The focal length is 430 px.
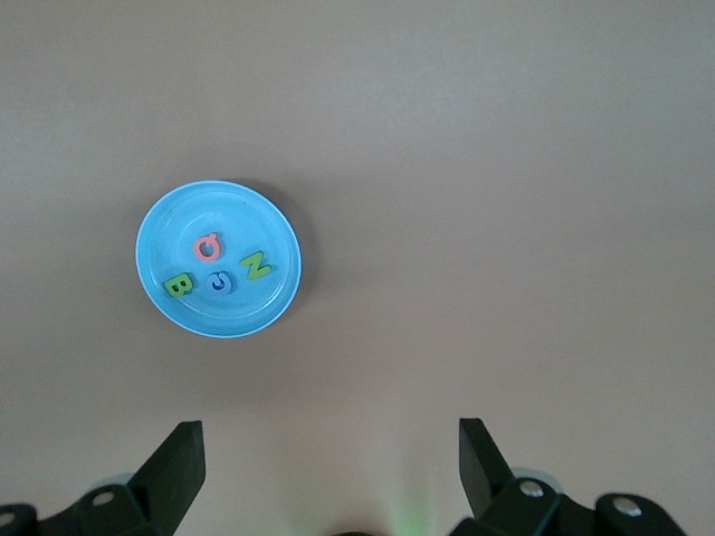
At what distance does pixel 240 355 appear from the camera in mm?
587

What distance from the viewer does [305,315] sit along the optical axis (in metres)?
0.573

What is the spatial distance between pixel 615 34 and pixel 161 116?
1.736 ft

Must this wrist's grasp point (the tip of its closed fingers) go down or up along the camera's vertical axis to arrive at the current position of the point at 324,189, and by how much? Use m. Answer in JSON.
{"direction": "up", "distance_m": 0.158}

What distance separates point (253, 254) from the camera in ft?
1.776

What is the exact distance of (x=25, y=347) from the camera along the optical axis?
1.881 ft

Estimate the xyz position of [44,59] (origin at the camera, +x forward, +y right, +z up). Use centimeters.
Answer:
(47.6, -35.1, 23.3)

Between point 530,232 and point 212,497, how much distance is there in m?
0.601

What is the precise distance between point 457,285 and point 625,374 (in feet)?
0.948

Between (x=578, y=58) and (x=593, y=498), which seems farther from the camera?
(x=593, y=498)

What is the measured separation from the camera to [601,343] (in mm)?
600

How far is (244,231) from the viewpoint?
53.4 cm

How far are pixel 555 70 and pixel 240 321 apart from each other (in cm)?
48.8

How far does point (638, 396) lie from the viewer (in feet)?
2.060

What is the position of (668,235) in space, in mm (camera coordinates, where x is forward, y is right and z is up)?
(558, 402, 45)

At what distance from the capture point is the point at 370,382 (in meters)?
0.605

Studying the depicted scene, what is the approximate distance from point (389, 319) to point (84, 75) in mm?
462

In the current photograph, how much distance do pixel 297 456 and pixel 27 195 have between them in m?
0.493

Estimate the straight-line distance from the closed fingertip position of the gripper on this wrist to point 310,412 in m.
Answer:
0.479

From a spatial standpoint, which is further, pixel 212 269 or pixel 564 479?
pixel 564 479

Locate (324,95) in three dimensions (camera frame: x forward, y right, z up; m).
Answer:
(0.497, -0.041, 0.201)

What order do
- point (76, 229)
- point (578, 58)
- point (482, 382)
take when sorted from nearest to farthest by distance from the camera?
point (578, 58) < point (76, 229) < point (482, 382)

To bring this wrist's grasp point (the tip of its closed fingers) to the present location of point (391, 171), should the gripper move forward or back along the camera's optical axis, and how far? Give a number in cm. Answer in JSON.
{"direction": "forward", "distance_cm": 36.0}

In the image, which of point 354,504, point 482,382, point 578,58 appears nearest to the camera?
point 578,58

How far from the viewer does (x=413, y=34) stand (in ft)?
1.580

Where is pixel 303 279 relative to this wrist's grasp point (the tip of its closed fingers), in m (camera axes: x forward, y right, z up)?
(0.395, -0.062, 0.047)

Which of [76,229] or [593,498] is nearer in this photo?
[76,229]
